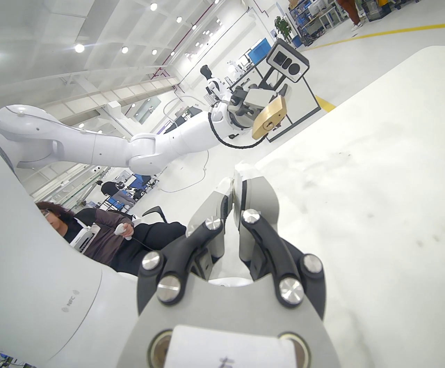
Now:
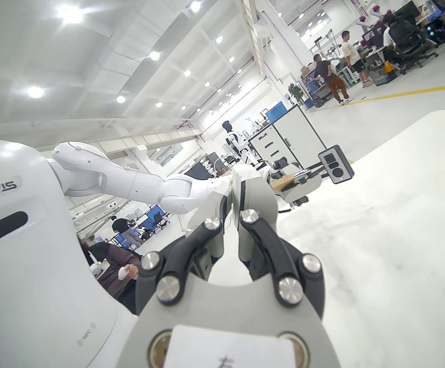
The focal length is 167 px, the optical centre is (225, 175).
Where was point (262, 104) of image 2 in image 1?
[246, 43]
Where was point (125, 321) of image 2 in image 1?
[111, 281]
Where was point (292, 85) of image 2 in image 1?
[278, 18]
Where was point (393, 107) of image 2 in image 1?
[384, 45]
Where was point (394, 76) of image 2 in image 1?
[388, 10]
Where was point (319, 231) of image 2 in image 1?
[296, 179]
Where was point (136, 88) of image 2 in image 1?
[95, 32]
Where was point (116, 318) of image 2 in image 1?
[101, 279]
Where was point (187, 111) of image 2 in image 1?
[159, 56]
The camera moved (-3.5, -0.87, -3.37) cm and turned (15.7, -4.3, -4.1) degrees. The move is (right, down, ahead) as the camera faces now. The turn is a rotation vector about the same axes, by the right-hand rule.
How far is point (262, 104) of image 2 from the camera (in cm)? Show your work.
In image 1: (246, 43)
Lens distortion: too large to triangulate
Depth ≈ 538.6 cm
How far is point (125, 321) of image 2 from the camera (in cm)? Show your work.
In image 1: (111, 281)
Lens distortion: too large to triangulate
Depth ≈ 32.8 cm
